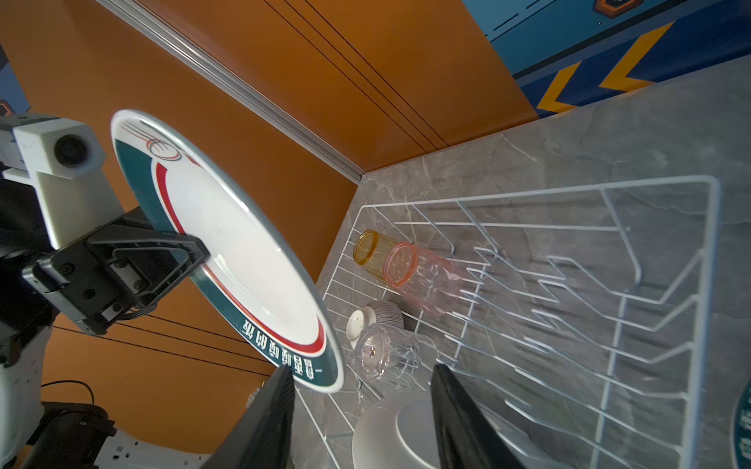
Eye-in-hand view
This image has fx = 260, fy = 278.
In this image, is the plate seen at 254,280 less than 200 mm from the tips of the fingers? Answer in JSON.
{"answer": true}
